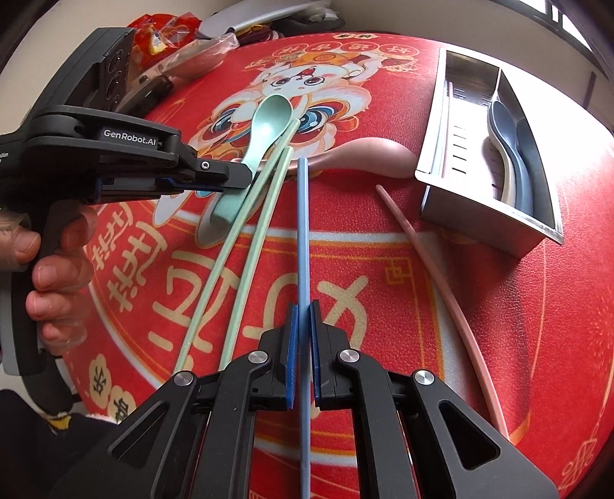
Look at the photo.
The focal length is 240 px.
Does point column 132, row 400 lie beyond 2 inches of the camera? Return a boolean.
true
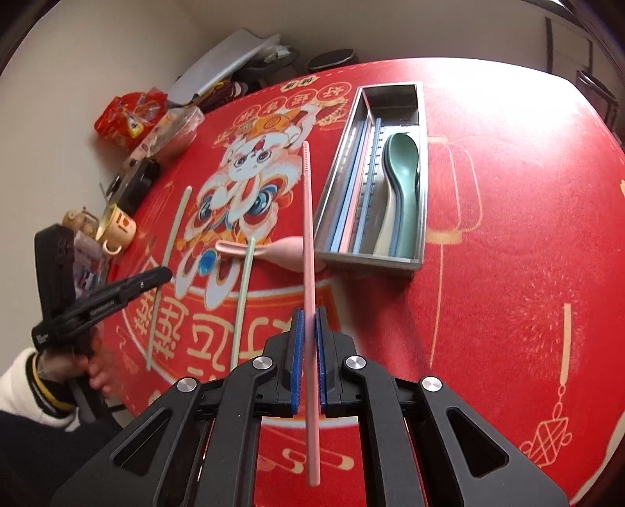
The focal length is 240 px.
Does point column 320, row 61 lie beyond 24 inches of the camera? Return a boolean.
true
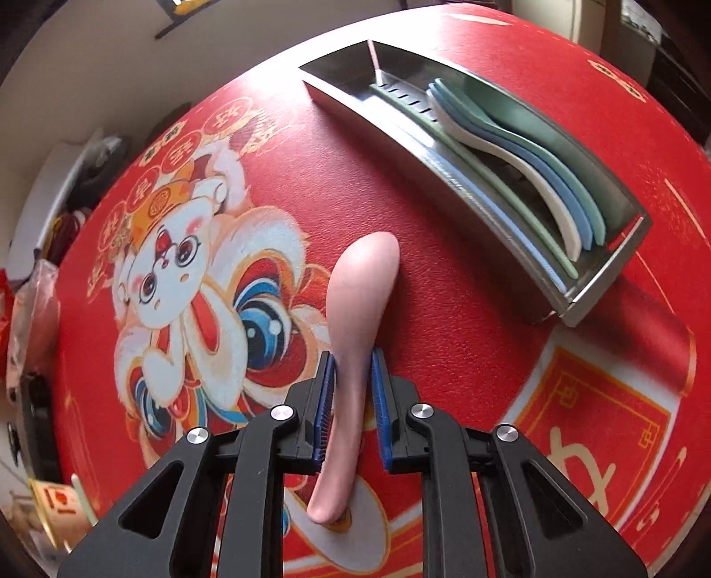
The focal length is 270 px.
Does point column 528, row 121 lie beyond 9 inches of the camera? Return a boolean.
false
